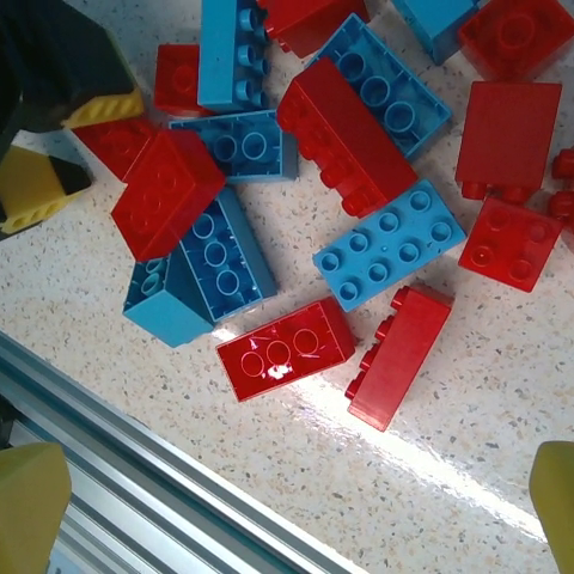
Someone faces the lens and wants the red lego seen at column 306, row 341. Starting from the light blue brick seen at column 415, row 227, which way should they reach, their right or left?
Answer: Right
With x increasing toward the image's left edge, which of the light blue brick seen at column 415, row 227 or the red lego seen at column 306, row 341 has the smaller x?
Answer: The light blue brick
